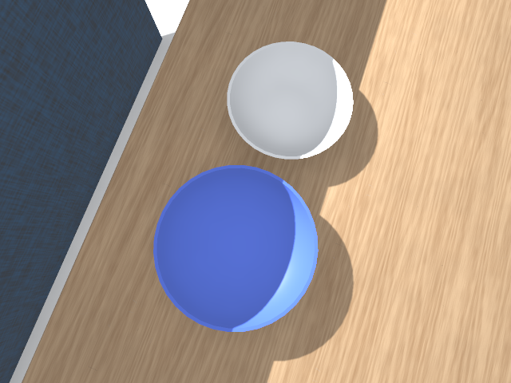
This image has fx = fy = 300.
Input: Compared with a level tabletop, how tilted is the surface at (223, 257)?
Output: About 0 deg.
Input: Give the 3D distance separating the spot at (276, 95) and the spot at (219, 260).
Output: About 19 centimeters.
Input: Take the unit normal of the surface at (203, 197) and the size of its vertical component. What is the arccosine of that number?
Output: About 43 deg.
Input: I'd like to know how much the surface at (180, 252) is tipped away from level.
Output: About 40 deg.
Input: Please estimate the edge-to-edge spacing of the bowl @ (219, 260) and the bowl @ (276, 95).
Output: About 2 centimeters.
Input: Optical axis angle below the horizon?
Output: About 80 deg.
